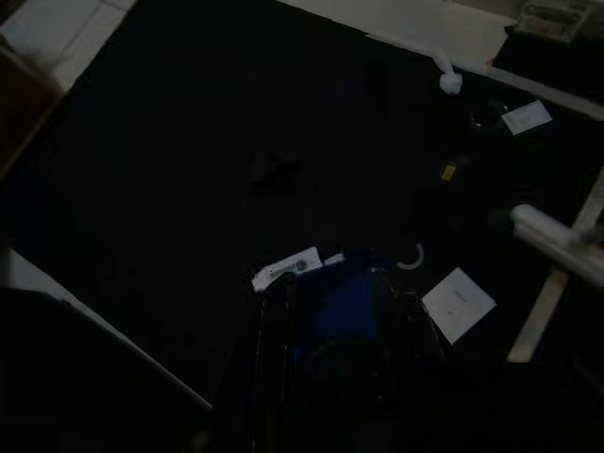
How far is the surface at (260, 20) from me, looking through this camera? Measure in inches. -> About 38.4 inches from the camera.
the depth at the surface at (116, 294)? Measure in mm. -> Around 843 millimeters.
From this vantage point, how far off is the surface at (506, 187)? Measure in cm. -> About 74.8 centimeters from the camera.
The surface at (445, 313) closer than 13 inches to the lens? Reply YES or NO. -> NO
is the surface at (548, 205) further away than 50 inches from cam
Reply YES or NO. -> NO
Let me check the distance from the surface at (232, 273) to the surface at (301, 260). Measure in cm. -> About 15.4 centimeters.
